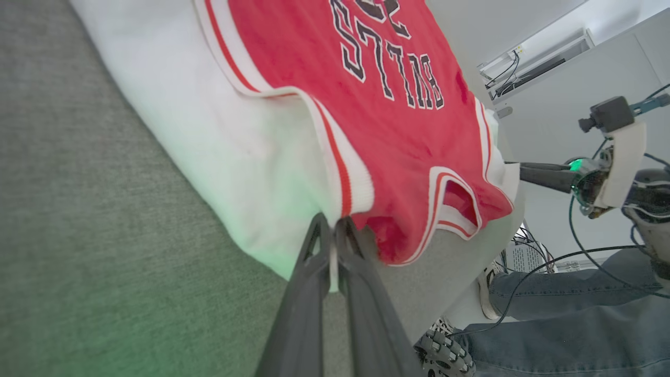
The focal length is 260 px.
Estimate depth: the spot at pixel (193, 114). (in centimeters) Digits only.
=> 10.2
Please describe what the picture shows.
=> A dark gripper is positioned over a red and white jersey with black lettering on a grey surface, while another robotic arm and a person's jeans-clad legs are visible to the right.
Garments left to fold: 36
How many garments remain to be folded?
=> 36 garments
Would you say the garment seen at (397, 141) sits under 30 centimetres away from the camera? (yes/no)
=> yes
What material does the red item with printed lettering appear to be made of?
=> Fabric
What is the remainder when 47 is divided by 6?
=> Five
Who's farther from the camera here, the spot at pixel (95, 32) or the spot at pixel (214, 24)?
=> spot at pixel (214, 24)
